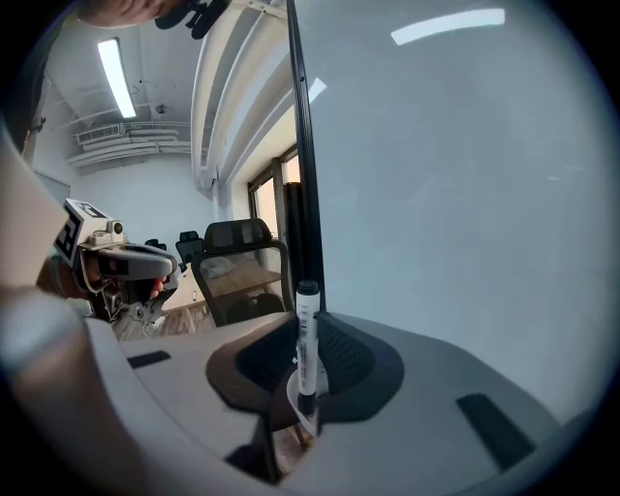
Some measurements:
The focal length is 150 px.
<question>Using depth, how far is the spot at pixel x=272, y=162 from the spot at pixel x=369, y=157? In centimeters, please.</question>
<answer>155.0 cm</answer>
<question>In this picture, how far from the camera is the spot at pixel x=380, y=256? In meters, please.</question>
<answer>0.086 m</answer>
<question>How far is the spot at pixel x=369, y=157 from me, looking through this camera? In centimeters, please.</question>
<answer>7.8 cm</answer>
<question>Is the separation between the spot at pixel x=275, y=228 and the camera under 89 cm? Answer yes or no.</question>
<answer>No</answer>
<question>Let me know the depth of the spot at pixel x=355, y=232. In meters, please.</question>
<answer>0.097 m</answer>
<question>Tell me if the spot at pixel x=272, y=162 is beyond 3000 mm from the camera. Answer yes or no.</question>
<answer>No</answer>
